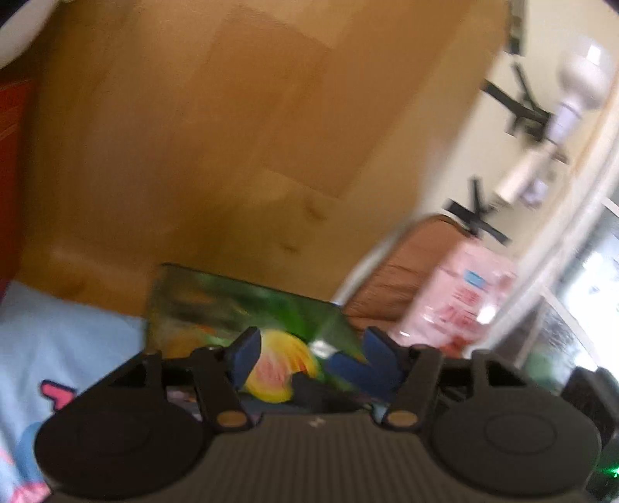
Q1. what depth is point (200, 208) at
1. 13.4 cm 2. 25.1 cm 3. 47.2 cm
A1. 2. 25.1 cm

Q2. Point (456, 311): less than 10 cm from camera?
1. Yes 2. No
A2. 2. No

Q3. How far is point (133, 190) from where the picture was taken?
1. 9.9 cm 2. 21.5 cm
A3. 2. 21.5 cm

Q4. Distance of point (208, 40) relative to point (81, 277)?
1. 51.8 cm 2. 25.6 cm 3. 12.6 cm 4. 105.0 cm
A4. 2. 25.6 cm

